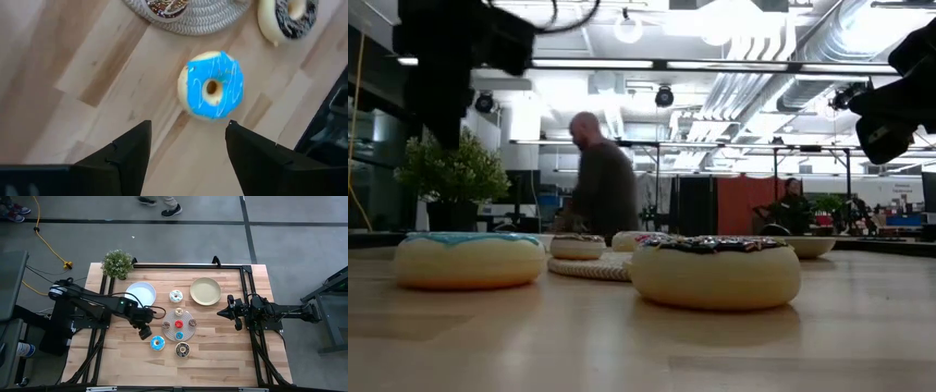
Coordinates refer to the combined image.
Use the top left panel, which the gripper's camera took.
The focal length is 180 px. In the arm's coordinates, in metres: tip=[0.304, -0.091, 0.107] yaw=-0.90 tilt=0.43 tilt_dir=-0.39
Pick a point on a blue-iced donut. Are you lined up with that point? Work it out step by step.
Blue-iced donut: pixel (211, 85)
Going straight down, the gripper lands at: (147, 101)
Gap right in the image ≈ 0.076 m
Gap up in the image ≈ 0.020 m
Image right, in the arm's axes = (cos(yaw), sin(yaw)) = (cos(-0.90), sin(-0.90)) = (0.622, -0.783)
Image up, in the arm's axes = (-sin(yaw), cos(yaw)) = (0.783, 0.622)
Move = gap right × image right + gap up × image up = 0.076 × (0.622, -0.783) + 0.020 × (0.783, 0.622) = (0.063, -0.047) m
Goal = tip + move = (0.304, -0.091) + (0.063, -0.047) = (0.367, -0.138) m
Distance to move = √(0.063² + (-0.047)²) = 0.079 m
Lined up (within 0.02 m)? 0.079 ≥ 0.02, so no
